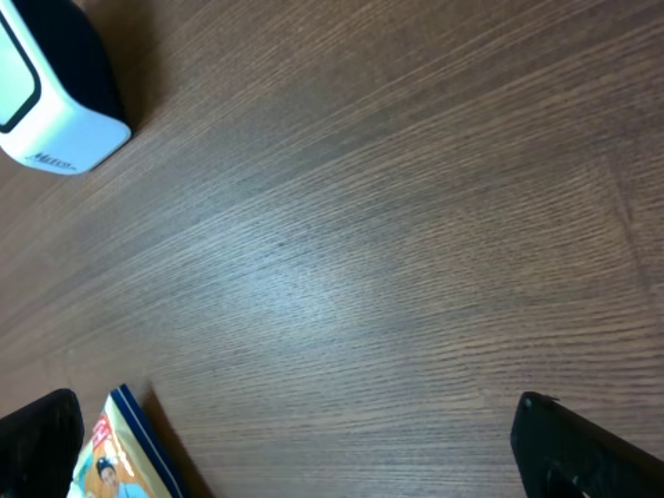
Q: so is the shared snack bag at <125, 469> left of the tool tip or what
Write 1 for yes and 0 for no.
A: 1
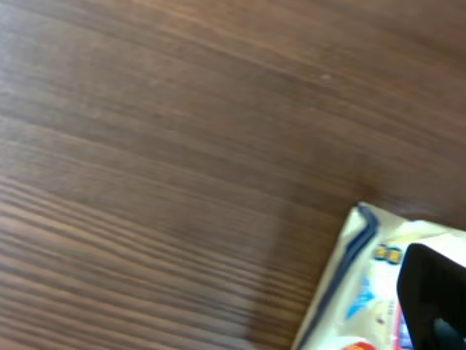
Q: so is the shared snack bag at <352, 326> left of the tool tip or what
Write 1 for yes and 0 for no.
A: 0
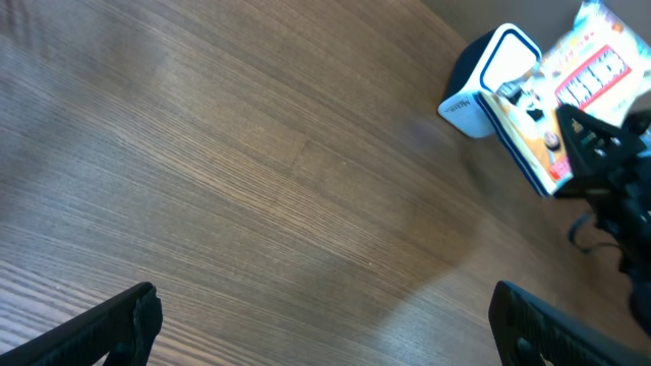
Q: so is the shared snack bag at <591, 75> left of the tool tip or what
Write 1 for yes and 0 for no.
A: 0
